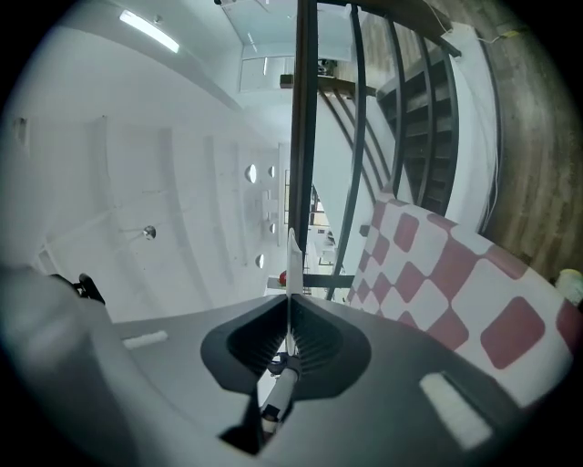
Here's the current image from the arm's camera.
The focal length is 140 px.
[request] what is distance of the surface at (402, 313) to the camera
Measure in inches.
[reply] 10.1
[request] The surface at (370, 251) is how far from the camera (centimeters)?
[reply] 45.6
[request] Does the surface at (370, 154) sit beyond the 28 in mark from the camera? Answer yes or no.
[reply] yes
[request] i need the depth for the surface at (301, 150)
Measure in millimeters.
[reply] 439
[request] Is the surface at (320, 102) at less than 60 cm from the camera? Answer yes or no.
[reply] no
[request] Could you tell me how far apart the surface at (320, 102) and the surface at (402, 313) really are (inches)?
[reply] 92.5
